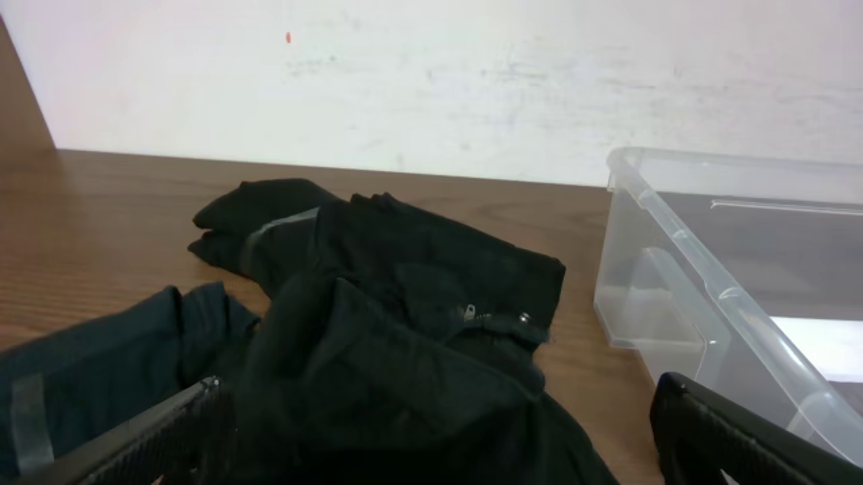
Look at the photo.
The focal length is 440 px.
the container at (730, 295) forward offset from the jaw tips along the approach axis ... 9 cm
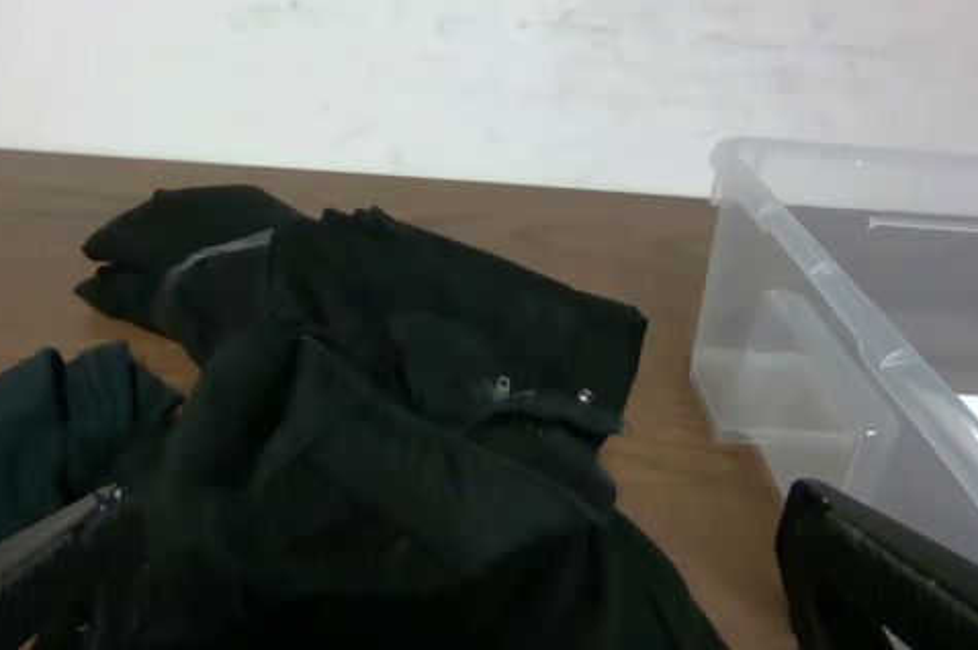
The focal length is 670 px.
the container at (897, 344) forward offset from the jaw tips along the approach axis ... 9 cm
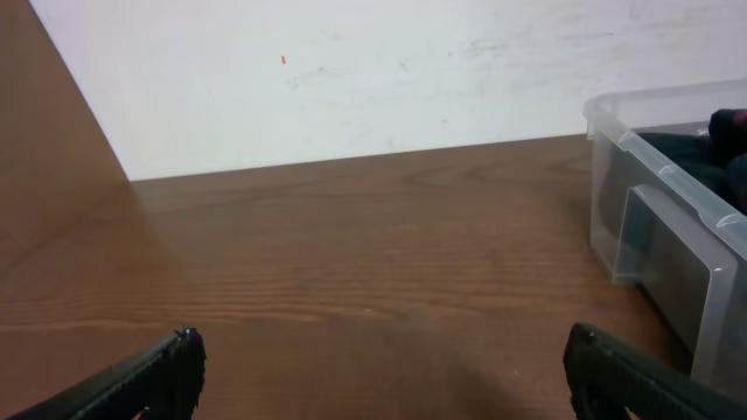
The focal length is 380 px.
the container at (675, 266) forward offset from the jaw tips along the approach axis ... 14 cm
